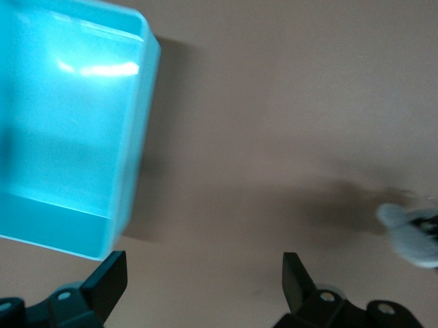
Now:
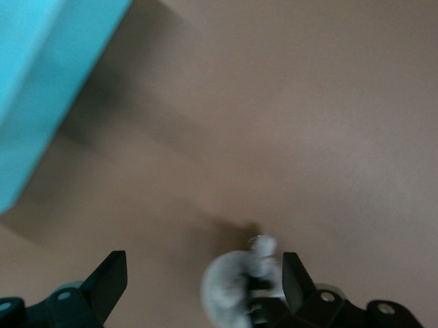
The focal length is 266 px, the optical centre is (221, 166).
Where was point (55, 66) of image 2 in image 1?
[138, 103]
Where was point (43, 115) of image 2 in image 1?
[135, 140]
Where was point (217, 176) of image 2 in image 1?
[257, 138]
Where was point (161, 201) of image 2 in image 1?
[225, 173]
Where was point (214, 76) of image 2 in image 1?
[229, 72]
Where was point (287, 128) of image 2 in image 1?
[291, 84]
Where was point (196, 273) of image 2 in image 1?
[269, 217]
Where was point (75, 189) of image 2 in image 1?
[164, 188]
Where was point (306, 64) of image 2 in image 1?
[286, 37]
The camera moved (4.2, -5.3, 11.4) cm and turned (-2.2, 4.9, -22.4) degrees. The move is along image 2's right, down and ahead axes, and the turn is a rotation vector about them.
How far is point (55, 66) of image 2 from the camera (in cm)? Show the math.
Same point in image 1: (138, 103)
Lens distortion: small
With the camera's turn undone = (138, 103) rotated by (2.2, -4.9, 22.4) degrees = (146, 58)
Shift in x = 146 - 55 = 91 px
Pixels from centre = 146 - 221 = -75 px
Depth = (focal length * move right - pixels from centre * move ahead) / shift = (266 * 4.2 - (-75) * 11.4) / 91 = (1117.2 - (-855)) / 91 = 1972.2 / 91 = 21.7 cm
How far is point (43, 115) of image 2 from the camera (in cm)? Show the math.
Same point in image 1: (135, 140)
Lens distortion: small
With the camera's turn undone = (135, 140) rotated by (2.2, -4.9, 22.4) degrees = (128, 92)
Shift in x = 128 - 43 = 85 px
Pixels from centre = 128 - 221 = -93 px
Depth = (focal length * move right - pixels from centre * move ahead) / shift = (266 * 4.2 - (-93) * 11.4) / 85 = (1117.2 - (-1060.2)) / 85 = 2177.4 / 85 = 25.6 cm
